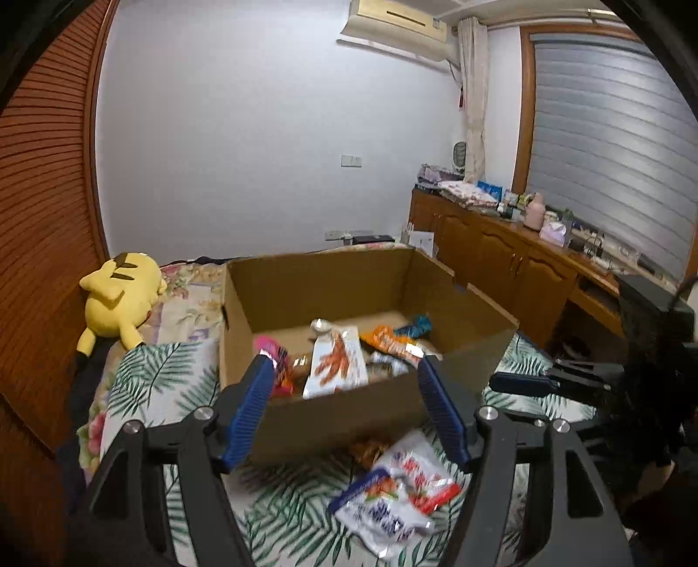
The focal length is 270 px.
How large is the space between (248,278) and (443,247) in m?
1.873

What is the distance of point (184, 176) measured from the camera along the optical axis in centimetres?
148.9

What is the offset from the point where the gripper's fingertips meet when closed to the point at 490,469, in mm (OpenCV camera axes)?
(37, 11, -81)

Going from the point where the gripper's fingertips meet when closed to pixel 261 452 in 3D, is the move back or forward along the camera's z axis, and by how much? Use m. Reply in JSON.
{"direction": "forward", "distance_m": 0.061}

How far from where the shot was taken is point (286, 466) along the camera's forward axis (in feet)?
0.728

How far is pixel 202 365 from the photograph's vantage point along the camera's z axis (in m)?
0.328

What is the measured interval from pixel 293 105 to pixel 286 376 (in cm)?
188.3

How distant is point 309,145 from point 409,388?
192.5 cm

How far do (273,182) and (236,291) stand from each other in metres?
1.665

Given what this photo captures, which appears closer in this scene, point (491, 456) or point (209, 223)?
point (491, 456)

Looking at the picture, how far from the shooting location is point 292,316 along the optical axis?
0.414 m

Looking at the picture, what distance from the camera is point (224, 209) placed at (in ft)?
5.686

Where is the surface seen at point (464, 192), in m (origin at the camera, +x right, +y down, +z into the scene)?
(0.857, -0.704, 1.725)

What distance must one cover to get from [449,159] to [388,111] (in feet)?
2.532

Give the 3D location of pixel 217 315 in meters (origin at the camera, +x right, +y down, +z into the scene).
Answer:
(-0.454, 0.090, 0.868)

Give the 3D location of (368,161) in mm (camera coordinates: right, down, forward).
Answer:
(176, -1017, 1959)

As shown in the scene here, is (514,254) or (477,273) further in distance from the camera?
(477,273)

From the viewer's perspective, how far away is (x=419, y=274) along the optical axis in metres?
0.445

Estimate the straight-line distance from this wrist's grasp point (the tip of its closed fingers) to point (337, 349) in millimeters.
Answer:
225

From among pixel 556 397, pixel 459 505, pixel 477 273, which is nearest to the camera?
pixel 459 505

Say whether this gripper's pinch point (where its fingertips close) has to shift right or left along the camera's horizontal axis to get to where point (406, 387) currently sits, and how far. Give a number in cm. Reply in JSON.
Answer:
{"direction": "right", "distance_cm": 4.9}

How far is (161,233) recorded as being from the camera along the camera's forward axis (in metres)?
1.608

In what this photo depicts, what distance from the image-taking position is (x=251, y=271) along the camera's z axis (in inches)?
13.98

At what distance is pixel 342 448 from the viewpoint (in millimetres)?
236

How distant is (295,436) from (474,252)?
5.837 ft

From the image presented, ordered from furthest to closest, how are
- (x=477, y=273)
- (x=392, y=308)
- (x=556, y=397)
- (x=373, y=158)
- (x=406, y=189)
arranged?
(x=406, y=189), (x=373, y=158), (x=477, y=273), (x=392, y=308), (x=556, y=397)
